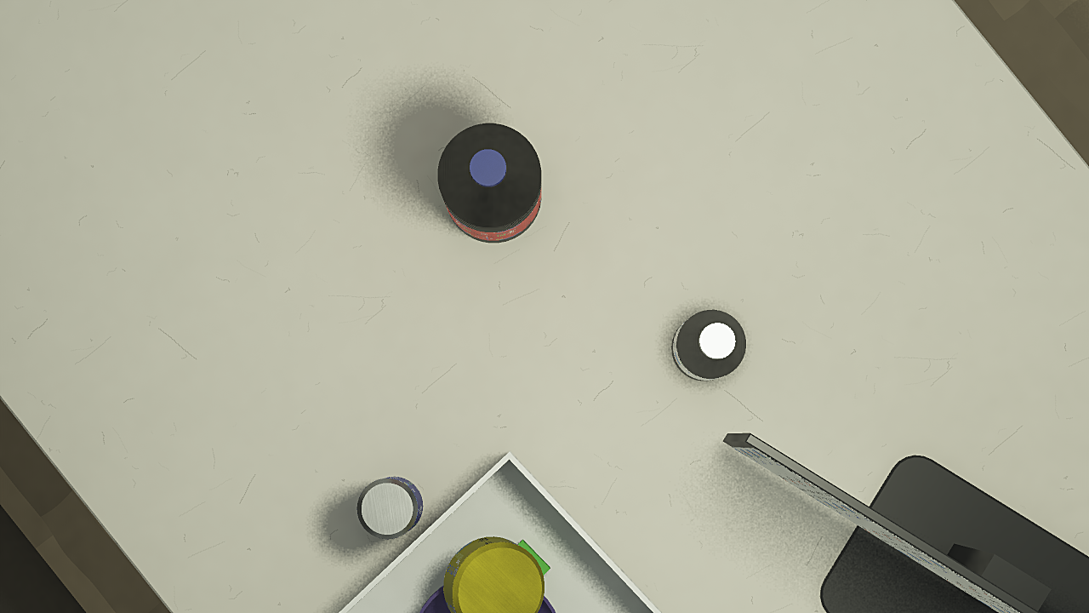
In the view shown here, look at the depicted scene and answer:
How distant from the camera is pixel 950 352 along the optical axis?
301.3 cm

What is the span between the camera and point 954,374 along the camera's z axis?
3012 mm

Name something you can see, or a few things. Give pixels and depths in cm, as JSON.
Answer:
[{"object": "bottle", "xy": [709, 346], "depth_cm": 278.2}]

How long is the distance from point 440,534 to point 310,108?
0.406 m

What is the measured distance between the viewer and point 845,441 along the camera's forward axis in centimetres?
301.0

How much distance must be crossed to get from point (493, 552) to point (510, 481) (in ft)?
0.459

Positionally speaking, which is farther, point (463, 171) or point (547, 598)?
point (547, 598)

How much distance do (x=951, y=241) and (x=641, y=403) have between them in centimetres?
32.1

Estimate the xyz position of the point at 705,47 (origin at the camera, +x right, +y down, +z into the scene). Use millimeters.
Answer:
(148, -237, 3024)

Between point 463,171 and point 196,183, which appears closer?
point 463,171

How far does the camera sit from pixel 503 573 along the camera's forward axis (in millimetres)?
2883

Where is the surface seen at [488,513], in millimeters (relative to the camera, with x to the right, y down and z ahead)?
(-51, 189, 3004)

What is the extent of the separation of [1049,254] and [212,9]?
798 millimetres

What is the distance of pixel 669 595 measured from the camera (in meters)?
3.004

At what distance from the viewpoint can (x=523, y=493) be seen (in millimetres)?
3005

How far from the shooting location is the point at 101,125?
3021 millimetres

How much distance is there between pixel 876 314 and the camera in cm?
301.4
